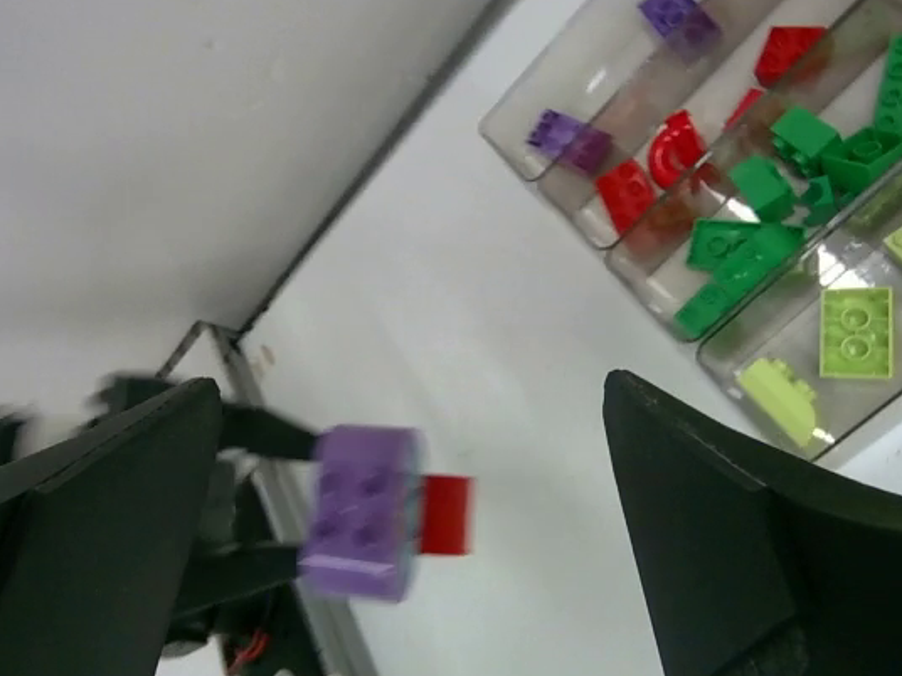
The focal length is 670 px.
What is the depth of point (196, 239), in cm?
69.7
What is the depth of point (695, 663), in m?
0.098
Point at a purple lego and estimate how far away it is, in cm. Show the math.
Position in the image: (357, 550)
Endpoints: (353, 594), (374, 427)
Size in pixels = √((374 - 353)² + (594 - 427)²) = 168 px
Real size ≈ 5.8 cm
Depth = focal length × real size / size in pixels = 670 × 5.8 / 168 = 23.1 cm
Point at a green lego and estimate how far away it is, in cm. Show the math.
Position in the image: (855, 315)
Endpoints: (856, 290), (856, 377)
Size in pixels = 377 - 290 = 87 px
Real size ≈ 4.6 cm
Depth = focal length × real size / size in pixels = 670 × 4.6 / 87 = 35.4 cm
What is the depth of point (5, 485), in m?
0.087
